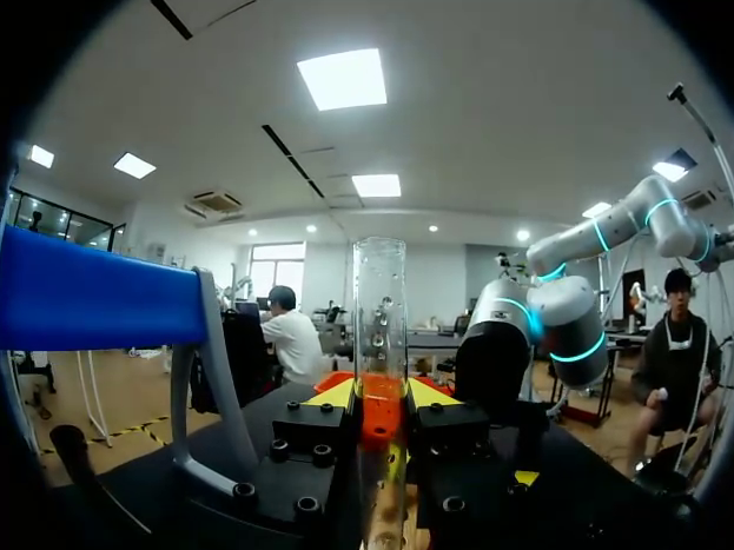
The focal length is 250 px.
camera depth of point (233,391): 0.20 metres
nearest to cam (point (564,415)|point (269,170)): point (564,415)
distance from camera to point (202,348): 0.19 metres
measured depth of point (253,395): 1.01 metres
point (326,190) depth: 3.42 metres
